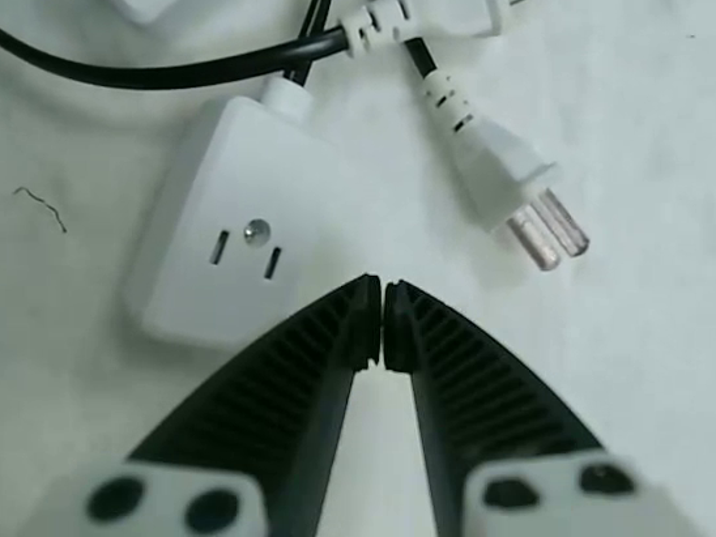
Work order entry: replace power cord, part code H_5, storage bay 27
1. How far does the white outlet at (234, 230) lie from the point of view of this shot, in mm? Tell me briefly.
I'd say 113 mm.
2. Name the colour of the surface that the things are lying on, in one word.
White
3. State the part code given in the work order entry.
The part code is H_5.
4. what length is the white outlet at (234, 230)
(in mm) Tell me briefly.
That's around 55 mm.
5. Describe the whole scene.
A white box with two slots and a metal screw in its face lies on a pale surface, next to a white plug with two flat metal prongs. Black cables run across the top of the view, and the two black, ribbed fingers of a gripper reach in from the bottom.
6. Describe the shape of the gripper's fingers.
The fingers are long and taper to narrow tips that nearly meet.
